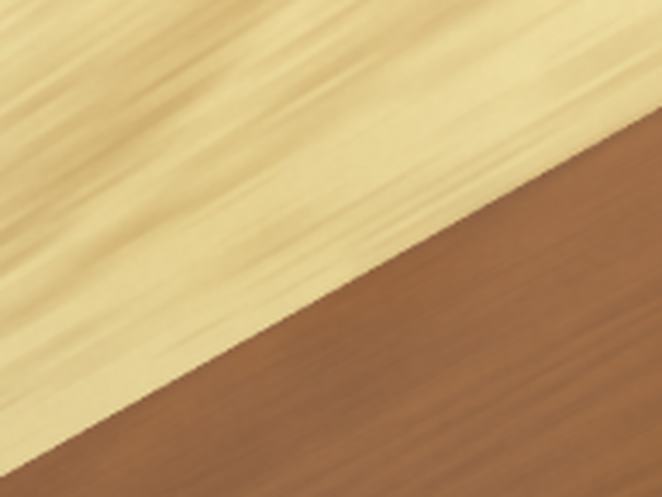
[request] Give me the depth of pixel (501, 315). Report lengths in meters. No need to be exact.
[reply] From the viewpoint of this photo, pixel (501, 315) is 0.19 metres away.
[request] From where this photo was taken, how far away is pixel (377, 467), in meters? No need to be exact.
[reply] The depth of pixel (377, 467) is 0.20 metres.
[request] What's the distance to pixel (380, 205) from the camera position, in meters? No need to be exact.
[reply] Pixel (380, 205) has a depth from the camera of 0.19 metres.
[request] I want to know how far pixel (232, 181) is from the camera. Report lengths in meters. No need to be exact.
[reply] The camera is separated from pixel (232, 181) by 0.18 metres.
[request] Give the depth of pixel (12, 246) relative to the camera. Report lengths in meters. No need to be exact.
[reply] Relative to the camera, pixel (12, 246) sits at a depth of 0.18 metres.
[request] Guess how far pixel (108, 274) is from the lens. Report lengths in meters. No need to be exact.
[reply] The range from the camera to pixel (108, 274) is 0.19 metres.
